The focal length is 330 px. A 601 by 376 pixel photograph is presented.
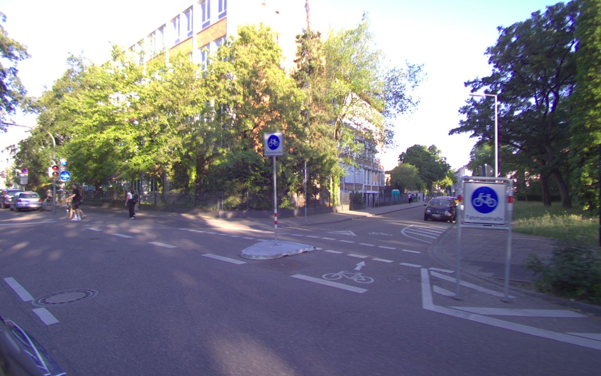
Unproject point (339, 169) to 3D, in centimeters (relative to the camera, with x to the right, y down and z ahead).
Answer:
(287, -131, 2416)

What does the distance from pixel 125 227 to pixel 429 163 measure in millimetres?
70861

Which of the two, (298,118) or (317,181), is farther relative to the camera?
(317,181)

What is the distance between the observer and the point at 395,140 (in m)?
25.5

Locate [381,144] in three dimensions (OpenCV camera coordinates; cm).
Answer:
(652, -343, 2667)

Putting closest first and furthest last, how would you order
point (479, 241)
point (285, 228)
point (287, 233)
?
point (479, 241), point (287, 233), point (285, 228)

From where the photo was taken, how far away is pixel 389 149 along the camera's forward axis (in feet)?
98.1

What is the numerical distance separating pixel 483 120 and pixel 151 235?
2796cm

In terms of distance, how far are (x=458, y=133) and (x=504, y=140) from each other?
3.80 m

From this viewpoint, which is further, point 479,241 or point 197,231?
point 197,231

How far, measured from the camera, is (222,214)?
57.9ft

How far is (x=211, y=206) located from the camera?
67.4ft

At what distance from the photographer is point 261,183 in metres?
18.0

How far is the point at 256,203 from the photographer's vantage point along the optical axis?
18.1 m

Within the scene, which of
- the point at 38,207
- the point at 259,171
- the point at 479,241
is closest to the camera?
the point at 479,241

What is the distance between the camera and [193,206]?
66.4 ft

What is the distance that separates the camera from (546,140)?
90.0 ft

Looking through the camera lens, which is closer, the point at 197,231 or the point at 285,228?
the point at 197,231

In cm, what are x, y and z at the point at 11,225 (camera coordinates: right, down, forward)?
(-1322, 165, 1455)

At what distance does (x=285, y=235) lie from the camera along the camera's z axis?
1180cm

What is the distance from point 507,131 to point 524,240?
21.9m

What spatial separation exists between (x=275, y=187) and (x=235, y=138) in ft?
18.2

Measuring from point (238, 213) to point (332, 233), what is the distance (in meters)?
7.01
